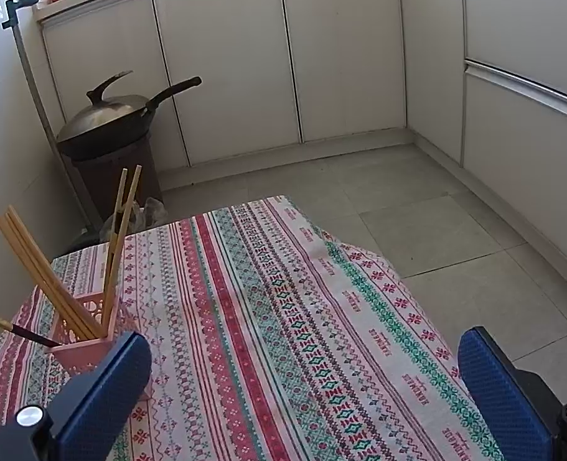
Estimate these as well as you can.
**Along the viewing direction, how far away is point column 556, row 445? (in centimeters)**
Roughly 6 cm.

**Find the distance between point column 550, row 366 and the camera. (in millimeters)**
About 545 mm.

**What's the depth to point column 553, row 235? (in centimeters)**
Looks like 69 cm.

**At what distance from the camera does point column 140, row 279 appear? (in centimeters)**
It's roughly 52 cm from the lens.

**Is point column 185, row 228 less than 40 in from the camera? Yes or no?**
Yes

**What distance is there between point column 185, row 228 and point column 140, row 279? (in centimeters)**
approx 13 cm

